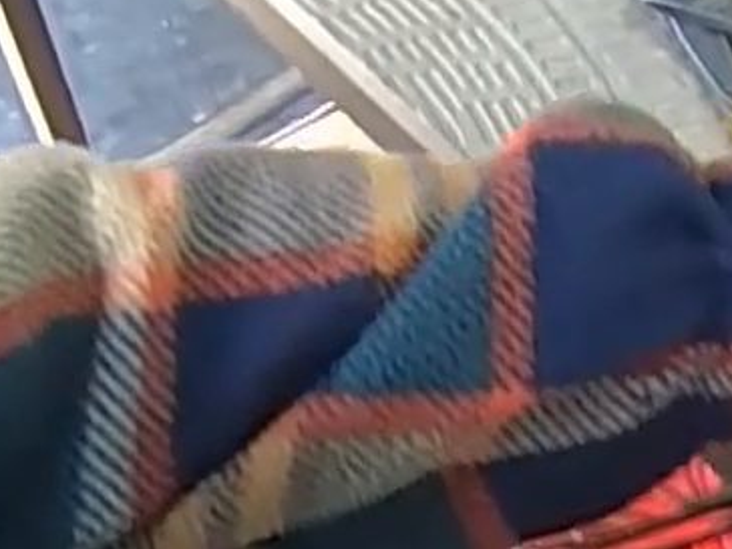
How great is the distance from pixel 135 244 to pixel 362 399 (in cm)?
5.7

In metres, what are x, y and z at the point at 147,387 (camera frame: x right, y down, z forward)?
(-0.045, 0.023, 0.298)

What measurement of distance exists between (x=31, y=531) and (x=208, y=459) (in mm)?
37

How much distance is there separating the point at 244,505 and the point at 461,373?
0.178ft

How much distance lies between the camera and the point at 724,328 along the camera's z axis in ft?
0.987

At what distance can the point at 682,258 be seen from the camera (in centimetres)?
29.6

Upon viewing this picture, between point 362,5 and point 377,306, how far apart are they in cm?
19.8

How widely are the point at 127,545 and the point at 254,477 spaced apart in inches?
1.18

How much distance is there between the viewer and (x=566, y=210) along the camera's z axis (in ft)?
0.958

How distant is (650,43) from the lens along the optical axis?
0.460 meters

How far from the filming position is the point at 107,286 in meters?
0.294

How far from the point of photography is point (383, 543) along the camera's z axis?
323 millimetres

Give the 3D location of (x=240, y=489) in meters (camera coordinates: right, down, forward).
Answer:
(-0.026, 0.045, 0.299)

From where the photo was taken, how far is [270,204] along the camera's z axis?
308 mm

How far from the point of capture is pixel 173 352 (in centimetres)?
30.0

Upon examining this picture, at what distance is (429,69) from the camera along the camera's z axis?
456mm

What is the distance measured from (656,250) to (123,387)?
0.376ft

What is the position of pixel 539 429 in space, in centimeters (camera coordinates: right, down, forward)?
(3.8, 3.4, 30.6)
